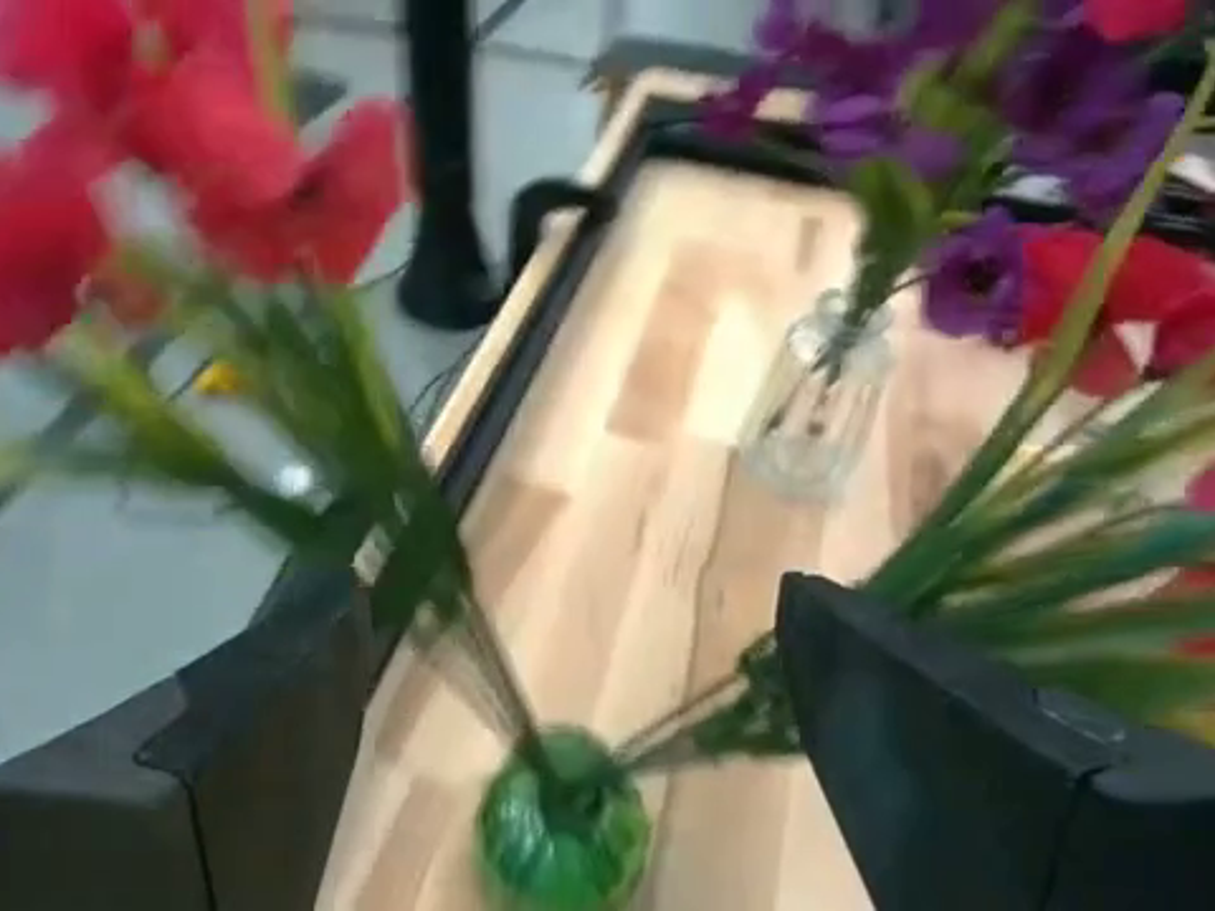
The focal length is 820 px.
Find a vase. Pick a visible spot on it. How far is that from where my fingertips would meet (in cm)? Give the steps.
Where the fingertips would meet: at (579, 606), depth ≈ 11.0 cm
Vase: at (560, 823), depth ≈ 28.0 cm
Forward = object depth - fingertip depth = 28.0 - 11.0 = 17.0 cm
Right of the fingertips ≈ 0.9 cm
Down from the fingertips ≈ 10.5 cm
Straight-line distance = √(forward² + right² + down²) = √(17.0² + 0.9² + 10.5²) = 20.0 cm
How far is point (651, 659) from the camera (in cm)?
38.6
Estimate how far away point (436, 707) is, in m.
0.369
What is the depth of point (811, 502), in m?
0.451
